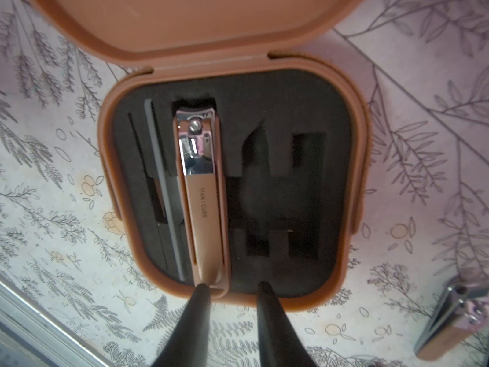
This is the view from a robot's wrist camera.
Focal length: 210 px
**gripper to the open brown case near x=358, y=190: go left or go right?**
For the open brown case near x=358, y=190, it's right.

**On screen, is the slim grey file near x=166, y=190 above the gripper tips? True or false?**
True.

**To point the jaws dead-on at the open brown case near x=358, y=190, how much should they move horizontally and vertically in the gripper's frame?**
You'd move 4.8 cm right and 4.9 cm up.

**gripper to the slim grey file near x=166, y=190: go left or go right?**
For the slim grey file near x=166, y=190, it's left.

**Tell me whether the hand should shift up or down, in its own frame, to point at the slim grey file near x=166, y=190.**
The gripper should go up.

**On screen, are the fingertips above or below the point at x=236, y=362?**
In the 2D image, the fingertips are above the point at x=236, y=362.

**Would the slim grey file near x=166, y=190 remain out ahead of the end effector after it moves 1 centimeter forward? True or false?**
true

